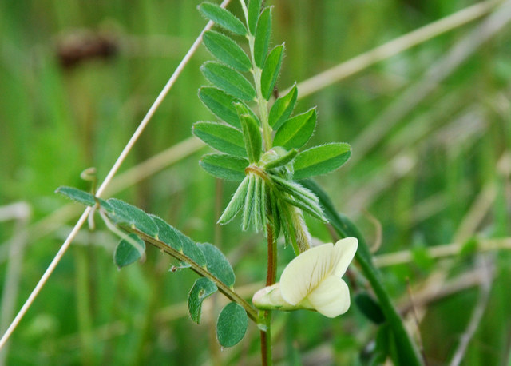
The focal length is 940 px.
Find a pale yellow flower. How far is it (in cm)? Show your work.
Position in the image: (313, 281)
Edges: (259, 308), (356, 249)
Size in the image = sqrt((356 - 259)**2 + (308 - 249)**2) = 114 px
Physical size ~ 2.5 cm
Distance from the camera = focal length * physical size / size in the image = 940 * 2.5 / 114 = 20.6 cm
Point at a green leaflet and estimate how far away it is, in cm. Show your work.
Position in the image: (263, 37)
Edges: (258, 66), (267, 7)
Size in the image = sqrt((267 - 258)**2 + (66 - 7)**2) = 60 px
Physical size ~ 1.5 cm
Distance from the camera = focal length * physical size / size in the image = 940 * 1.5 / 60 = 23.5 cm
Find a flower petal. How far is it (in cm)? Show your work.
Position in the image: (306, 272)
Edges: (283, 297), (332, 244)
Size in the image = sqrt((332 - 283)**2 + (297 - 244)**2) = 72 px
Physical size ~ 1.6 cm
Distance from the camera = focal length * physical size / size in the image = 940 * 1.6 / 72 = 20.9 cm
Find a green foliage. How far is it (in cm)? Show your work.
Position in the image: (175, 248)
Edges: (61, 187), (253, 316)
Size in the image = sqrt((253 - 61)**2 + (316 - 187)**2) = 231 px
Physical size ~ 5.5 cm
Distance from the camera = focal length * physical size / size in the image = 940 * 5.5 / 231 = 22.4 cm
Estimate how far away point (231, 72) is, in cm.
24.3
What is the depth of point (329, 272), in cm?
21.1
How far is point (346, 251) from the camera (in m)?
0.207
